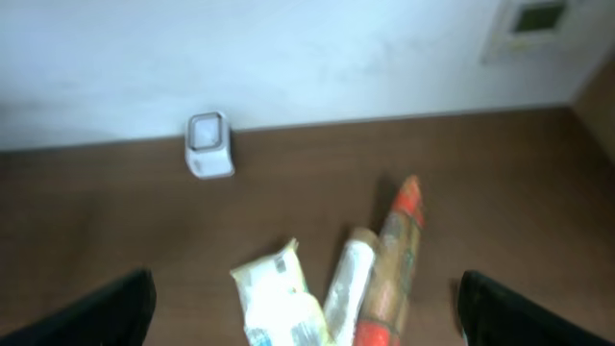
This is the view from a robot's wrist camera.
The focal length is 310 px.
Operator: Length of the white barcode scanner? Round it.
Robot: around 14 centimeters
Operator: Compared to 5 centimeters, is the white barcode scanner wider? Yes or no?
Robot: yes
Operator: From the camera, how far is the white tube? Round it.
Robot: around 48 centimeters
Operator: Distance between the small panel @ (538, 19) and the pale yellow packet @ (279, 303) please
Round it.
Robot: around 65 centimeters
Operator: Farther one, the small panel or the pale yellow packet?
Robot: the small panel
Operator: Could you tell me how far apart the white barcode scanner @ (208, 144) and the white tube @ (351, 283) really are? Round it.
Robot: around 41 centimeters
